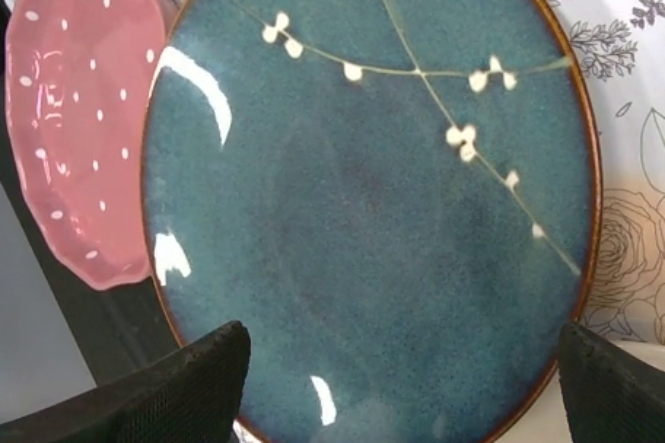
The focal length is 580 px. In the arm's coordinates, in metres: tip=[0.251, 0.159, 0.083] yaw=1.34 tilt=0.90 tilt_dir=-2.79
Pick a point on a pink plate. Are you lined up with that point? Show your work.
Pink plate: at (92, 13)
Where the gripper would land if lowered straight down: (495, 295)
Error right in the image ≈ -0.260 m
Error up in the image ≈ 0.130 m
Image right, in the arm's axes = (cos(yaw), sin(yaw)) = (cos(1.34), sin(1.34)) = (0.229, 0.973)
Image up, in the arm's axes = (-sin(yaw), cos(yaw)) = (-0.973, 0.229)
Move = error right × image right + error up × image up = -0.260 × (0.229, 0.973) + 0.130 × (-0.973, 0.229) = (-0.186, -0.223) m
Goal = tip + move = (0.251, 0.159) + (-0.186, -0.223) = (0.065, -0.064) m
Length of the move = √((-0.186)² + (-0.223)²) = 0.290 m
Lined up (within 0.02 m)? 0.290 ≥ 0.02, so no
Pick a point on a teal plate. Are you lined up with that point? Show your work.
Teal plate: at (371, 162)
Where the gripper would land if lowered straight down: (495, 295)
Error right in the image ≈ -0.058 m
Error up in the image ≈ 0.044 m
Image right, in the arm's axes = (cos(yaw), sin(yaw)) = (cos(1.34), sin(1.34)) = (0.229, 0.973)
Image up, in the arm's axes = (-sin(yaw), cos(yaw)) = (-0.973, 0.229)
Move = error right × image right + error up × image up = -0.058 × (0.229, 0.973) + 0.044 × (-0.973, 0.229) = (-0.056, -0.046) m
Goal = tip + move = (0.251, 0.159) + (-0.056, -0.046) = (0.195, 0.113) m
Length of the move = √((-0.056)² + (-0.046)²) = 0.072 m
Lined up (within 0.02 m)? 0.072 ≥ 0.02, so no
